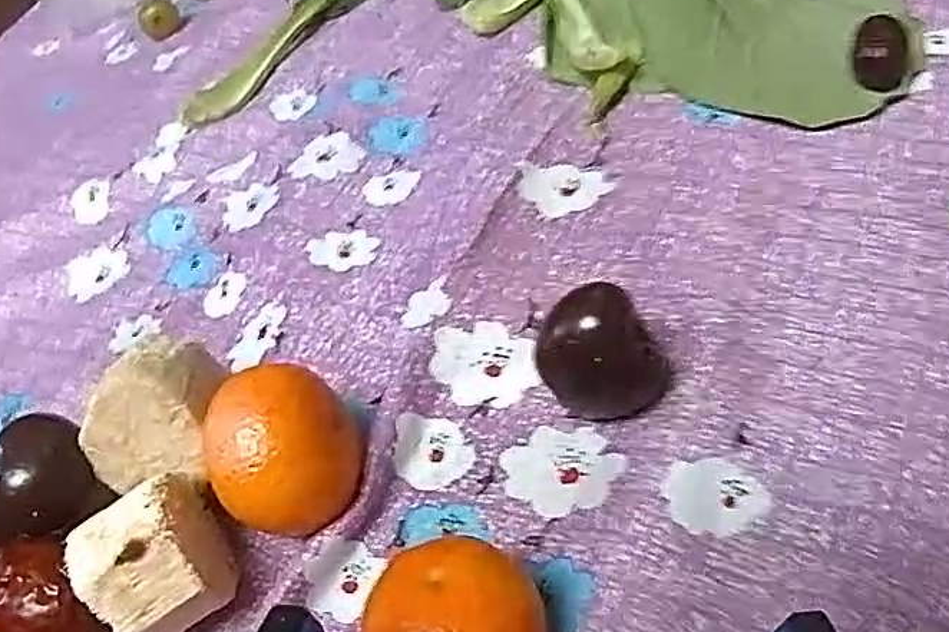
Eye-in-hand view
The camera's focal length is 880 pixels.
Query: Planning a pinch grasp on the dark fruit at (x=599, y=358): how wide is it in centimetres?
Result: 2.4
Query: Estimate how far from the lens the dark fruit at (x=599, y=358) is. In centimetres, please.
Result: 17.8
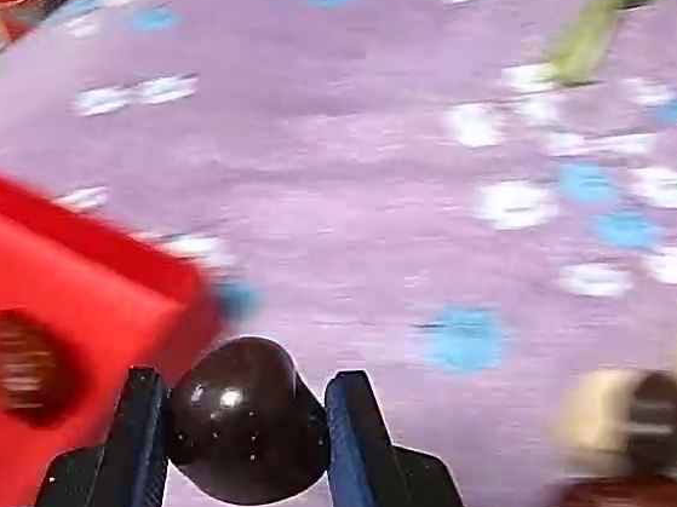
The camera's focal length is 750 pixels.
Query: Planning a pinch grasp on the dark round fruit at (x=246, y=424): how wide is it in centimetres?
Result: 2.4
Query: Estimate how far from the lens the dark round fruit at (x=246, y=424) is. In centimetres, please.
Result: 11.1
